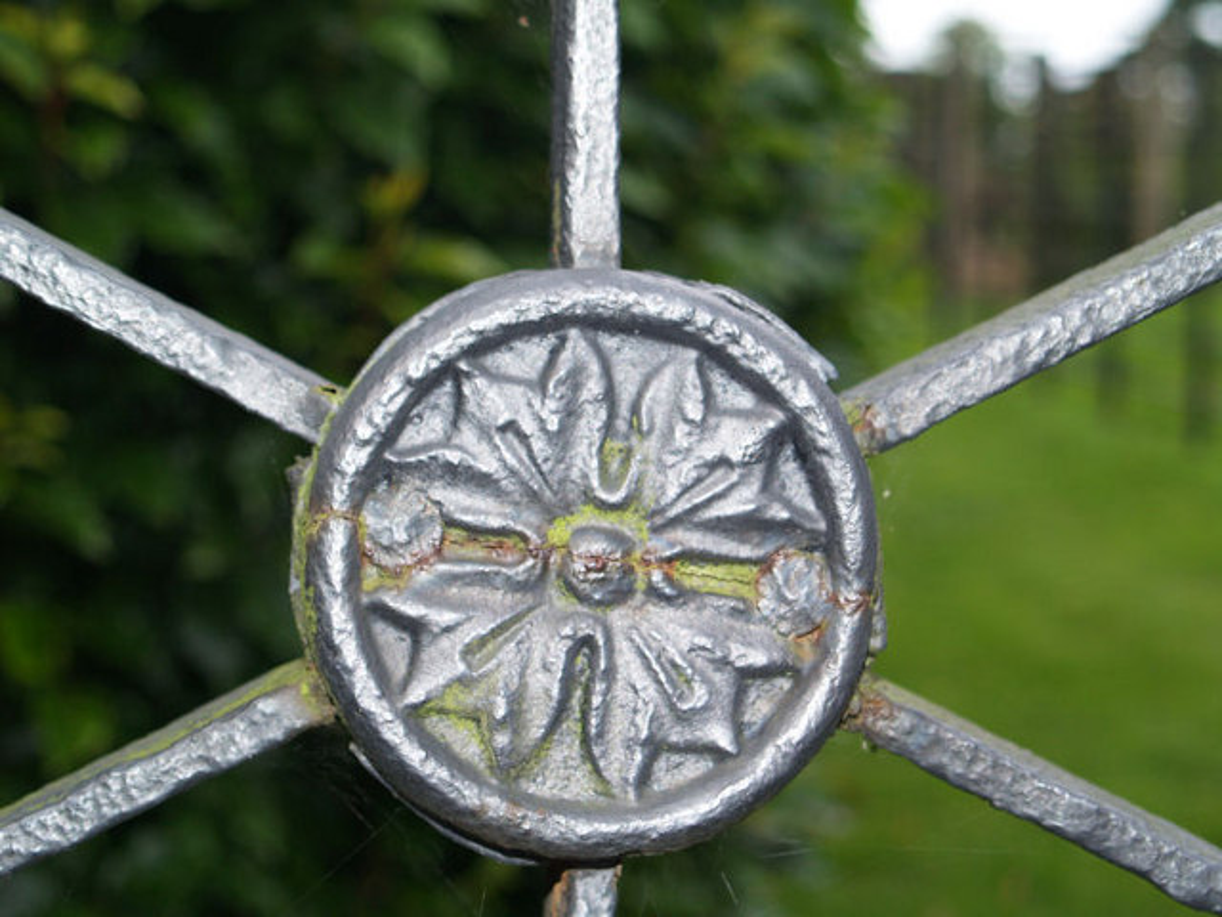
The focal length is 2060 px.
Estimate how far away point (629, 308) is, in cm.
38.2
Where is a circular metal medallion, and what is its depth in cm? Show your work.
Pixel: (587, 564)
Opposite edges: (512, 851), (661, 277)
Size in pixels = sqrt((661 - 512)^2 + (851 - 277)^2) = 593 px
Physical size: about 11.1 cm
Depth = focal length * physical size / size in pixels = 2060 * 11.1 / 593 = 38.6 cm
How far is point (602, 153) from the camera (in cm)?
40.3
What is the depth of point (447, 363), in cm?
38.1
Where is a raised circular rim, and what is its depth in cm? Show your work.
Pixel: (344, 551)
Opposite edges: (533, 854), (613, 270)
Size in pixels = sqrt((613 - 533)^2 + (854 - 270)^2) = 589 px
Physical size: about 10.9 cm
Depth = focal length * physical size / size in pixels = 2060 * 10.9 / 589 = 38.1 cm
